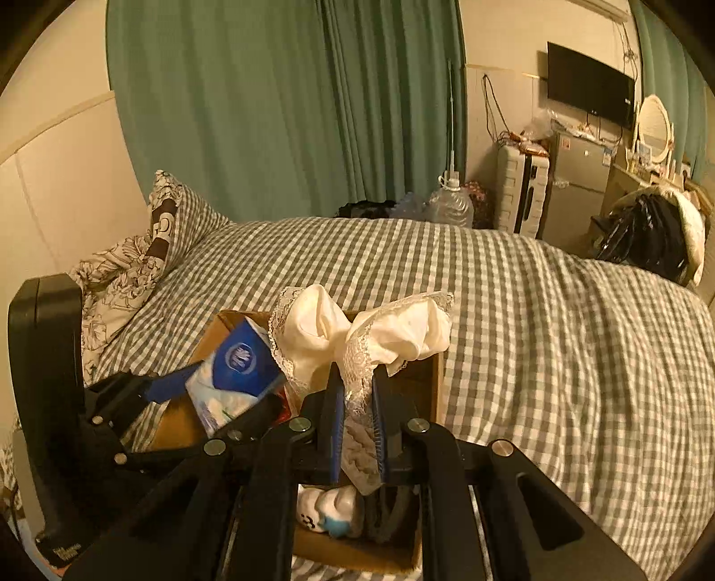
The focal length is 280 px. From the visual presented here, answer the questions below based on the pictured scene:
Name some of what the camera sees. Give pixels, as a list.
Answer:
- white lace bow [358, 330]
- tissue pack [237, 375]

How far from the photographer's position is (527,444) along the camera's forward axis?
0.631 ft

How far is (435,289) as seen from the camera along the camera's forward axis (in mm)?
357

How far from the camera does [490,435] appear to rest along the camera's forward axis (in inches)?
8.49

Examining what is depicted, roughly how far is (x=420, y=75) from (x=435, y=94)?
0.526 ft

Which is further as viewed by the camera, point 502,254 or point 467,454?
point 502,254

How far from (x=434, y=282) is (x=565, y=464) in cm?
28.4

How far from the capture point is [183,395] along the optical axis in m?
0.213

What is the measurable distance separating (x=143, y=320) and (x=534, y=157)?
5.548 ft

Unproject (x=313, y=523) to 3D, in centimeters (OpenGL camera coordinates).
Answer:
(-3.3, -17.0, -15.6)

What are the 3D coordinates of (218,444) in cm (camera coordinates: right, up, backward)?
(-4.1, -4.3, -6.7)

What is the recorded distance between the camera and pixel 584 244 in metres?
1.256

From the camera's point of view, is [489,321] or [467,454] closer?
[467,454]

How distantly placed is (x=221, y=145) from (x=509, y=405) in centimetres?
116.5

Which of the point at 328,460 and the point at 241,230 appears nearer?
the point at 328,460

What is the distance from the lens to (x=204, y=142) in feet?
2.564

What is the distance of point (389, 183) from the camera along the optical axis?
1.909m

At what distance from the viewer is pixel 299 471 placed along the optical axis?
65 mm
